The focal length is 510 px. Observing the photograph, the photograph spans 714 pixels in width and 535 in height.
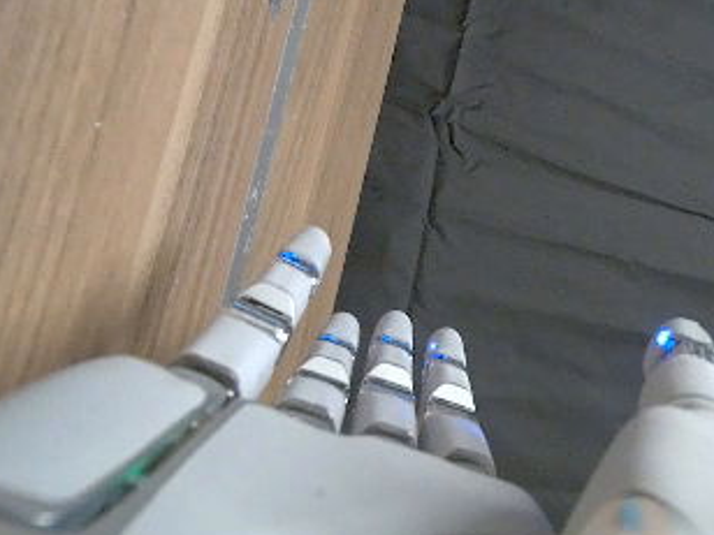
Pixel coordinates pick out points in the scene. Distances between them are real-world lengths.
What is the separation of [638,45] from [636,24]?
2.7cm

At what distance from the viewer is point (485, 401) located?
608 millimetres

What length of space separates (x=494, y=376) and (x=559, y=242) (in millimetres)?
182

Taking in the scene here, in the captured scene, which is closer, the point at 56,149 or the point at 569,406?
the point at 56,149

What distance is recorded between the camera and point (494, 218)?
629 mm

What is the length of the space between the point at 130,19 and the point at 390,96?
1.632ft

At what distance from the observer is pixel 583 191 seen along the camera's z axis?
0.64 meters

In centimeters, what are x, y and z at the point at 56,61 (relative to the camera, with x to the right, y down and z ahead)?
(-7.0, -4.6, 15.2)

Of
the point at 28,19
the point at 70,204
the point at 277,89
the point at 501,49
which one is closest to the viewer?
the point at 28,19

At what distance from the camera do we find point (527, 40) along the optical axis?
66.1 cm

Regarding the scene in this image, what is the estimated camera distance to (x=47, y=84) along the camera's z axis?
15.1cm

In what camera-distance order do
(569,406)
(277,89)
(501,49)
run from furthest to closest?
1. (501,49)
2. (569,406)
3. (277,89)

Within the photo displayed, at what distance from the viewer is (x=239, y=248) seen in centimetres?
28.1

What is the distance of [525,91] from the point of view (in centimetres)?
65.2

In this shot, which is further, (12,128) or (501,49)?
(501,49)

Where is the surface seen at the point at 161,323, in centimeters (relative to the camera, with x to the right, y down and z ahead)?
(-7.2, 2.1, 22.2)

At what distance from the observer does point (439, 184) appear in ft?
2.07

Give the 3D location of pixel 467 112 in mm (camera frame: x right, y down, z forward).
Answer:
(142, -180, 645)

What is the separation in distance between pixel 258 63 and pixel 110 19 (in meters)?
0.10

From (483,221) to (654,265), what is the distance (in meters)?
0.24

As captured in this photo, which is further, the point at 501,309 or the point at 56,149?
the point at 501,309

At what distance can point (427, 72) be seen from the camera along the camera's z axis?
0.65 metres

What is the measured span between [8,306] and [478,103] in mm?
586
